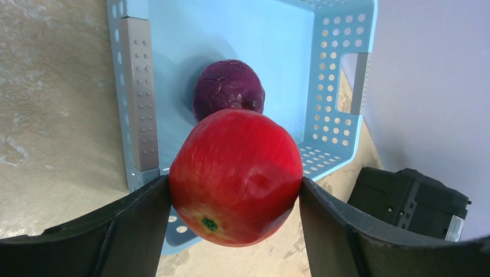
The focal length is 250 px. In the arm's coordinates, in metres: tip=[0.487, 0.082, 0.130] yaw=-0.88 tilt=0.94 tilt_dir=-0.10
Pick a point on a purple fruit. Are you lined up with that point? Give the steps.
Purple fruit: at (229, 90)
Going straight down, the gripper lands at: (235, 180)
Offset right in the picture ≈ 0.045 m (as if seen from straight overhead; perspective puts the point's pixel left of the landing spot)
Offset up in the picture ≈ 0.050 m
Picture right, in the arm's axes = (cos(yaw), sin(yaw)) = (cos(-0.88), sin(-0.88)) = (0.637, -0.771)
Picture up, in the arm's axes = (-sin(yaw), cos(yaw)) = (0.771, 0.637)
Move = offset right × picture right + offset up × picture up = 0.045 × (0.637, -0.771) + 0.050 × (0.771, 0.637) = (0.067, -0.003) m
Target = tip + move = (0.487, 0.082) + (0.067, -0.003) = (0.554, 0.079) m
Length of the move = √(0.067² + (-0.003)²) = 0.067 m
Lined up (within 0.02 m)? 0.067 ≥ 0.02, so no
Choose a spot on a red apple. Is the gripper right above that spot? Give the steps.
Red apple: at (231, 156)
Going straight down, the gripper lands at: (235, 180)
Offset right in the picture ≈ -0.020 m
Offset up in the picture ≈ 0.024 m
Picture right, in the arm's axes = (cos(yaw), sin(yaw)) = (cos(-0.88), sin(-0.88)) = (0.637, -0.771)
Picture up, in the arm's axes = (-sin(yaw), cos(yaw)) = (0.771, 0.637)
Move = offset right × picture right + offset up × picture up = -0.020 × (0.637, -0.771) + 0.024 × (0.771, 0.637) = (0.006, 0.031) m
Target = tip + move = (0.487, 0.082) + (0.006, 0.031) = (0.493, 0.113) m
Length of the move = √(0.006² + 0.031²) = 0.032 m
Lined up (within 0.02 m)? 0.032 ≥ 0.02, so no
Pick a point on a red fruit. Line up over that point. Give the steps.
Red fruit: at (235, 173)
Going straight down, the gripper lands at: (235, 180)
Offset right in the picture ≈ -0.022 m
Offset up in the picture ≈ 0.018 m
Picture right, in the arm's axes = (cos(yaw), sin(yaw)) = (cos(-0.88), sin(-0.88)) = (0.637, -0.771)
Picture up, in the arm's axes = (-sin(yaw), cos(yaw)) = (0.771, 0.637)
Move = offset right × picture right + offset up × picture up = -0.022 × (0.637, -0.771) + 0.018 × (0.771, 0.637) = (0.000, 0.028) m
Target = tip + move = (0.487, 0.082) + (0.000, 0.028) = (0.487, 0.110) m
Length of the move = √(0.000² + 0.028²) = 0.028 m
Lined up before moving (within 0.02 m)? 0.028 ≥ 0.02, so no
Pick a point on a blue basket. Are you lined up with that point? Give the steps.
Blue basket: at (138, 87)
Going straight down, the gripper lands at: (235, 180)
Offset right in the picture ≈ -0.041 m
Offset up in the picture ≈ 0.054 m
Picture right, in the arm's axes = (cos(yaw), sin(yaw)) = (cos(-0.88), sin(-0.88)) = (0.637, -0.771)
Picture up, in the arm's axes = (-sin(yaw), cos(yaw)) = (0.771, 0.637)
Move = offset right × picture right + offset up × picture up = -0.041 × (0.637, -0.771) + 0.054 × (0.771, 0.637) = (0.016, 0.066) m
Target = tip + move = (0.487, 0.082) + (0.016, 0.066) = (0.503, 0.148) m
Length of the move = √(0.016² + 0.066²) = 0.068 m
Lined up (within 0.02 m)? 0.068 ≥ 0.02, so no
